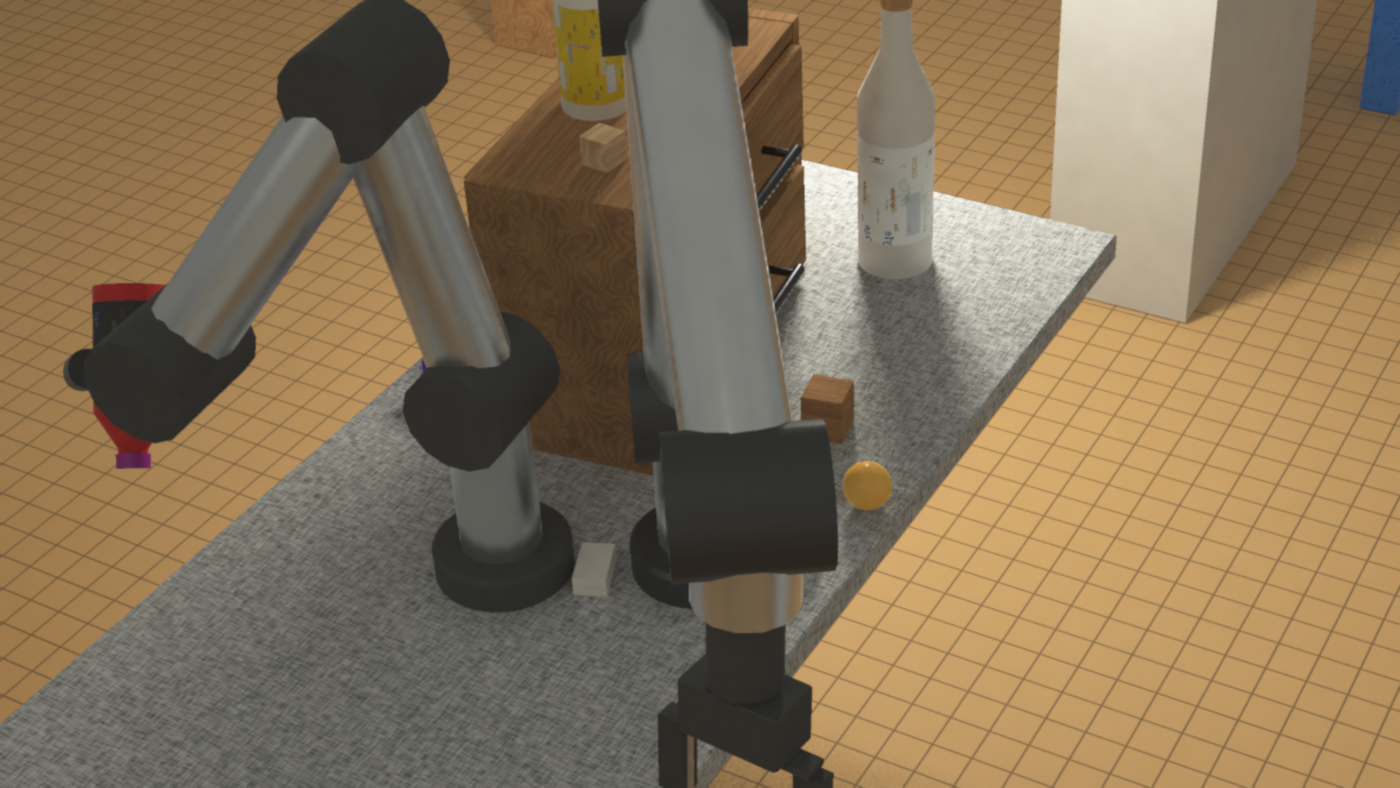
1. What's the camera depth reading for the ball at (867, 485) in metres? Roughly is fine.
1.9 m
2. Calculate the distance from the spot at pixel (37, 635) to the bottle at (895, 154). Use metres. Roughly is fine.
1.3 m
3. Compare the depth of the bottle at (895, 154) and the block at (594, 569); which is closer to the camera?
the block
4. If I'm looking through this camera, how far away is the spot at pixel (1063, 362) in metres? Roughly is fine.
3.1 m
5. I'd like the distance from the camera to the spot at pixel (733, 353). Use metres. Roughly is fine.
1.3 m
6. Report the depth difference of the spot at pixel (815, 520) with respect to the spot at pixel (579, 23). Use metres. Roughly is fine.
-0.6 m
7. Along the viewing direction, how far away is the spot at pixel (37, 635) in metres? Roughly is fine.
2.7 m
